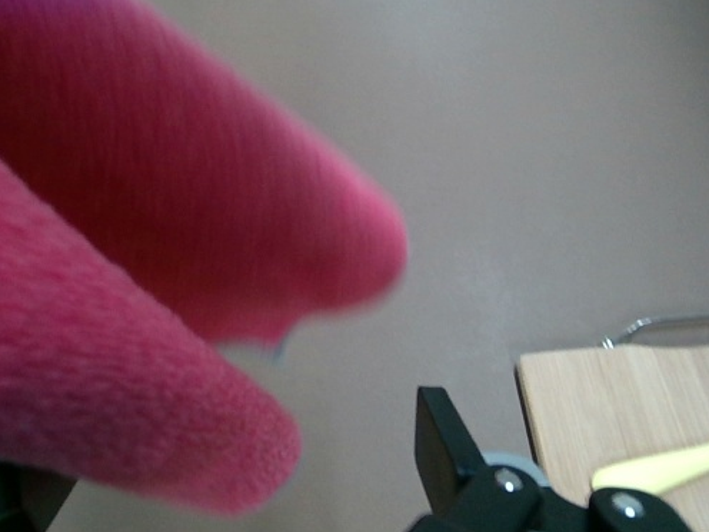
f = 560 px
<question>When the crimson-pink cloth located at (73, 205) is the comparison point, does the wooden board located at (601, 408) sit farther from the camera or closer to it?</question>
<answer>farther</answer>
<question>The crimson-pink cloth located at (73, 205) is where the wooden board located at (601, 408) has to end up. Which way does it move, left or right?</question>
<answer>left</answer>
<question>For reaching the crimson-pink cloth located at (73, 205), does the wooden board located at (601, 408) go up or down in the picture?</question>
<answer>up</answer>
